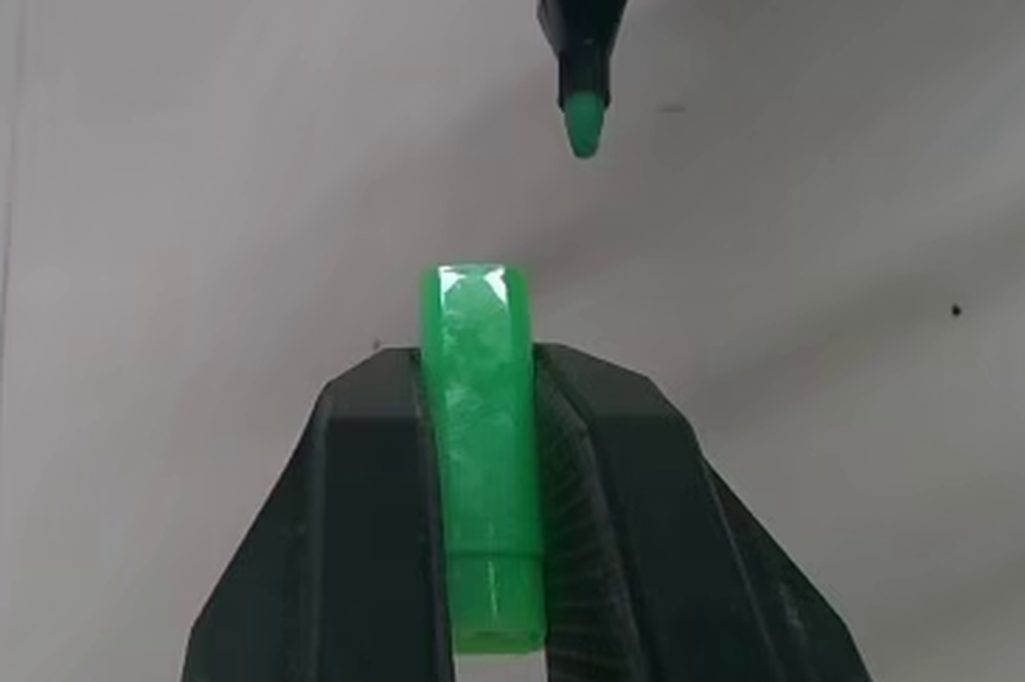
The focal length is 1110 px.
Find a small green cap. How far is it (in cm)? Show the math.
Position in the image: (475, 436)
Opposite edges: (470, 266), (498, 652)
Apparent size = √((498 - 470)² + (652 - 266)²) = 387 px
True size ≈ 3.3 cm
Distance from the camera = focal length × true size / apparent size = 1110 × 3.3 / 387 = 9.5 cm
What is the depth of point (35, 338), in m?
0.34
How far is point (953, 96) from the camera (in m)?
0.18
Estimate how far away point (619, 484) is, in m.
0.07
